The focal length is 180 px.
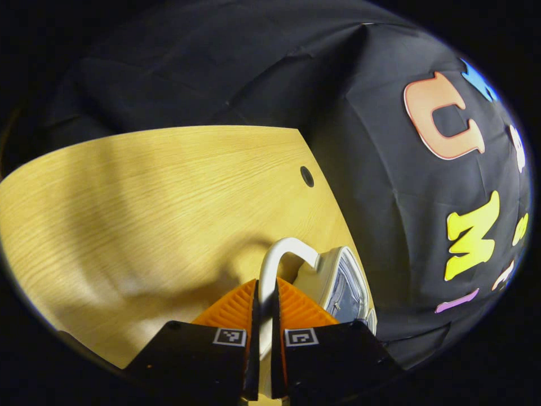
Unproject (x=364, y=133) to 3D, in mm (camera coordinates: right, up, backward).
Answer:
(227, 190, -358)

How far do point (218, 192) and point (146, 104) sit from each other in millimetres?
410

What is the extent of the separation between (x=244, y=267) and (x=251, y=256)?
1.5 cm

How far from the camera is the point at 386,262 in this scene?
1.609 feet

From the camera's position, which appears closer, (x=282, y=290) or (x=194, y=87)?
(x=282, y=290)

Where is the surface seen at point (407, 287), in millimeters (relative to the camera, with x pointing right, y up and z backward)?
(547, -379, -475)

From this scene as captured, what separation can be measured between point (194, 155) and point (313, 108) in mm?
368

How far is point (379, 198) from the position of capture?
0.42 m

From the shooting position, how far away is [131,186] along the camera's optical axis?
0.09 m

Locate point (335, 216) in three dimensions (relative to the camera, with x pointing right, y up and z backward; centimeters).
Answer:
(15.9, -3.8, -41.5)

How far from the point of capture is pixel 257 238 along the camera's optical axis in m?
0.17

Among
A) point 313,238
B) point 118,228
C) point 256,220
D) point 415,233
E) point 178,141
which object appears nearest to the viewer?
point 118,228

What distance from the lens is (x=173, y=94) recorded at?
0.999ft

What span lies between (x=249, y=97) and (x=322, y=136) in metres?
0.22

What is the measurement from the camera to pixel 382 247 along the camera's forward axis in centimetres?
47.4

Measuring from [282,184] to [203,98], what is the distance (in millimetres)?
332

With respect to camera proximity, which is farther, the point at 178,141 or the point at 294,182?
the point at 294,182

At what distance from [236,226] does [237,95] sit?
41.9 centimetres

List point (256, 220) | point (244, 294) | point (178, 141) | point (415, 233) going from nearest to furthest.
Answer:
point (244, 294)
point (178, 141)
point (256, 220)
point (415, 233)

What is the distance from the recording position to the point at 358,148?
15.12 inches

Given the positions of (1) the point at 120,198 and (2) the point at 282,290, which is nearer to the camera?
(1) the point at 120,198

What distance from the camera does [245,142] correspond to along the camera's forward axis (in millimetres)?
209

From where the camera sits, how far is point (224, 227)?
0.14 meters
